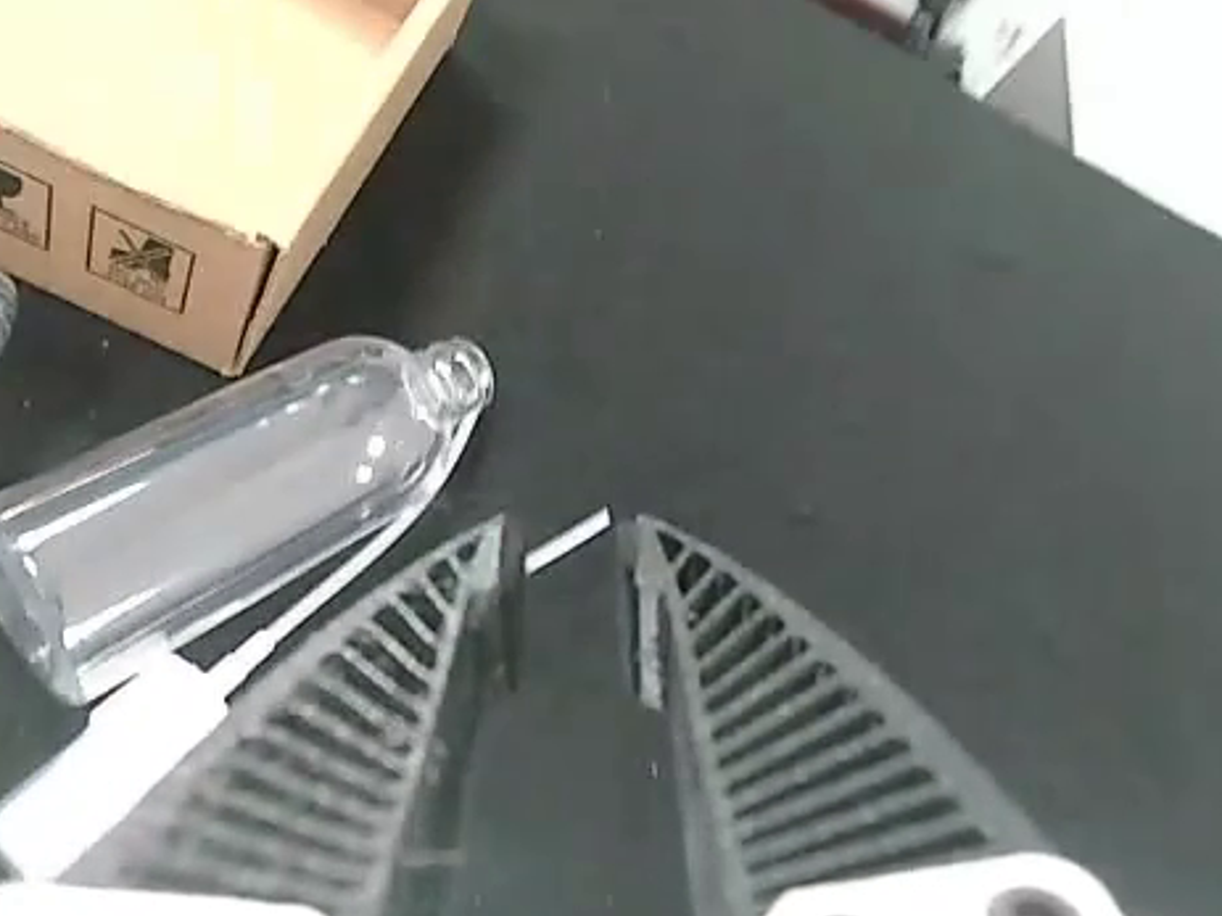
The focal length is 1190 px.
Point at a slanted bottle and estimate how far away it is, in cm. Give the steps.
Location: (236, 489)
Edges: (199, 403), (289, 583)
Size in pixels = √((289 − 199)² + (583 − 403)²) = 201 px
Physical size ≈ 4.2 cm
Depth = focal length × physical size / size in pixels = 1190 × 4.2 / 201 = 24.9 cm
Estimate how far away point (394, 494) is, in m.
0.27
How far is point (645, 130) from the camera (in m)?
0.39
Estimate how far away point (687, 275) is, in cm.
36.3
